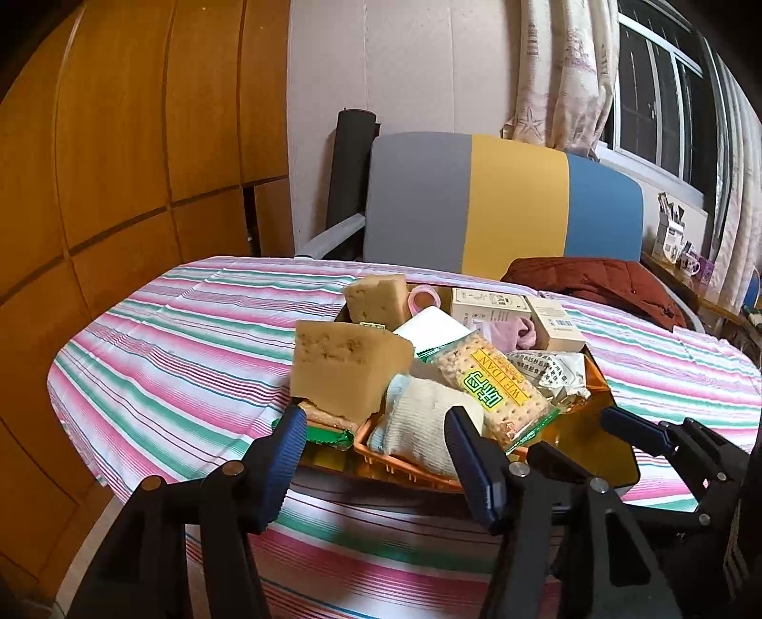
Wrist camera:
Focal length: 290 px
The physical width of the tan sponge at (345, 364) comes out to 7cm.
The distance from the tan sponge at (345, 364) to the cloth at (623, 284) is 63cm.
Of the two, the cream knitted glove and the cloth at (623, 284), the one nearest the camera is the cream knitted glove.
